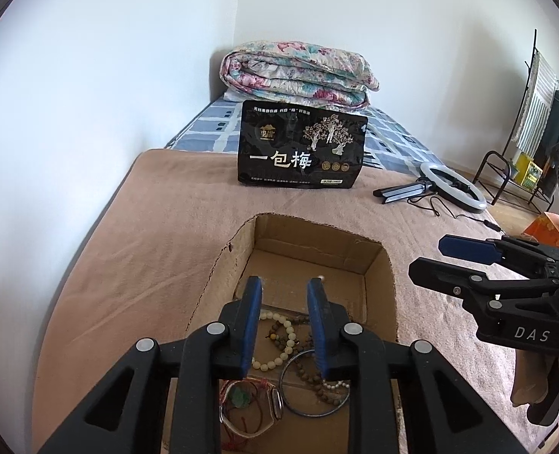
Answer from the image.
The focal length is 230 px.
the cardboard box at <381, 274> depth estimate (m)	0.25
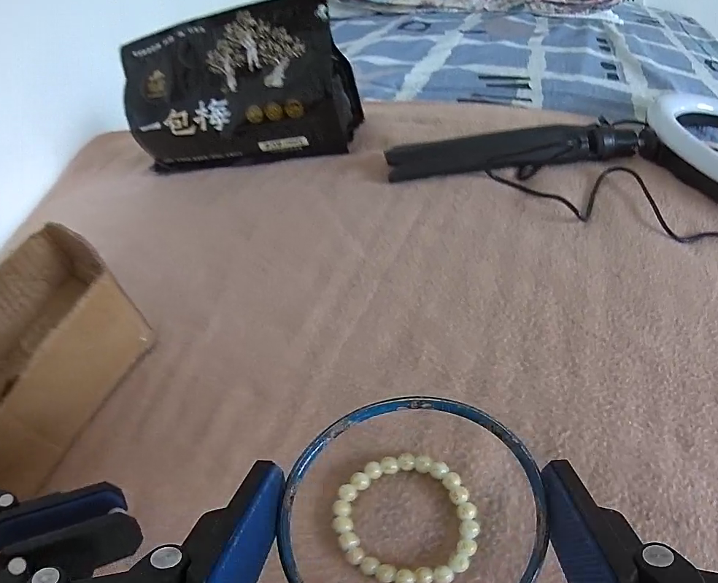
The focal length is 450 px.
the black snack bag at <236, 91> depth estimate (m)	0.37
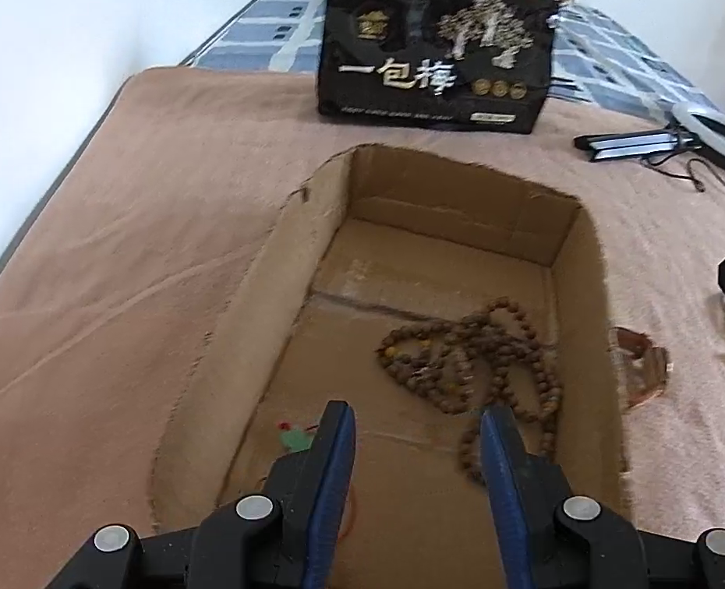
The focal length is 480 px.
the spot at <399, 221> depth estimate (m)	0.33
